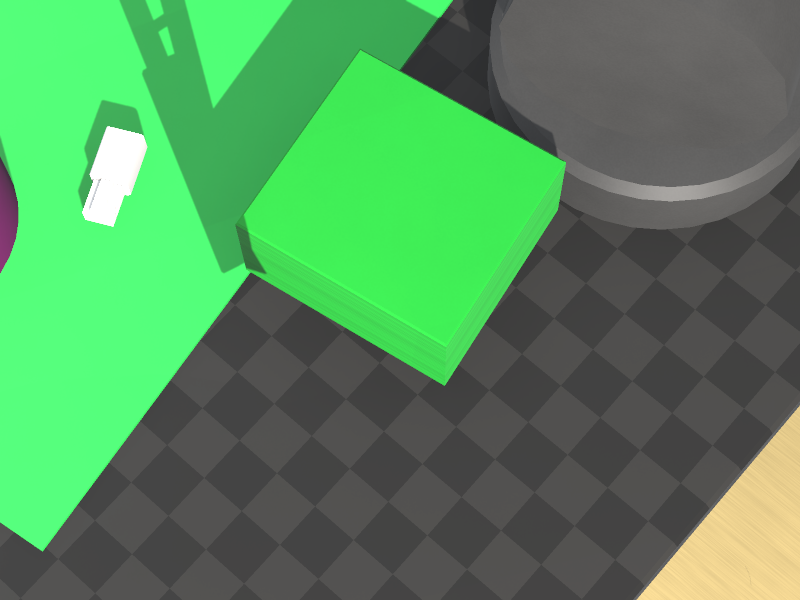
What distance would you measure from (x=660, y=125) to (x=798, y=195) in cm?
9.6

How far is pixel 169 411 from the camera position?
0.68 m

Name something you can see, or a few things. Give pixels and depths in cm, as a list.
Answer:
- plug (113, 174): 70.0 cm

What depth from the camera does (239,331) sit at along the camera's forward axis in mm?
692

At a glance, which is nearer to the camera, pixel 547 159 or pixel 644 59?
pixel 644 59

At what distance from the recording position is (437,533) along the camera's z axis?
2.176 feet

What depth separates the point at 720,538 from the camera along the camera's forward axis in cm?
134.1

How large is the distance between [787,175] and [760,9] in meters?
0.15

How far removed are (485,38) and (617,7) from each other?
16.1cm

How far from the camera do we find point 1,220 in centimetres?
68.2

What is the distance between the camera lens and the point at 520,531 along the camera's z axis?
26.11 inches

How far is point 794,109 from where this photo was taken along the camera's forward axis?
683mm

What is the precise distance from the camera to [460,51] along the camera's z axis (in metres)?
0.73

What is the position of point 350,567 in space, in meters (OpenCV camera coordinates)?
(-0.018, 0.097, 0.659)

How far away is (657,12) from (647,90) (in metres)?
0.05

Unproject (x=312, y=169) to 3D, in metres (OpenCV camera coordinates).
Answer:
(-0.032, -0.048, 0.663)
